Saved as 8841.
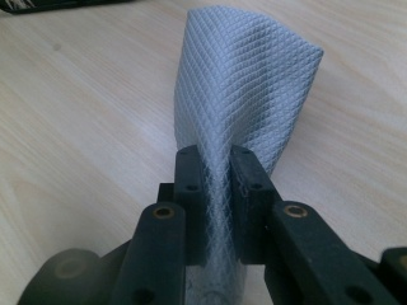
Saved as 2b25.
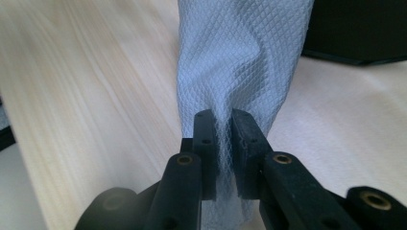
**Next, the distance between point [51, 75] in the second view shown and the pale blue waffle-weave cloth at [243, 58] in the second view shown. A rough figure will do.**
My estimate is 16 centimetres.

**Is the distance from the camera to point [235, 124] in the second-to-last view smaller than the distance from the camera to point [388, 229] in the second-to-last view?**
yes

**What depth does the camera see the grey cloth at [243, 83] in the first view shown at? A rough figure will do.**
10 centimetres from the camera.

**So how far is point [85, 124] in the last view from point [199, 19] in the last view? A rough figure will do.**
approx 11 centimetres

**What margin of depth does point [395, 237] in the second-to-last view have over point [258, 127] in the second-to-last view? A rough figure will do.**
Estimated 2 centimetres.

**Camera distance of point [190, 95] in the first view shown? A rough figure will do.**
Somewhere near 11 centimetres.

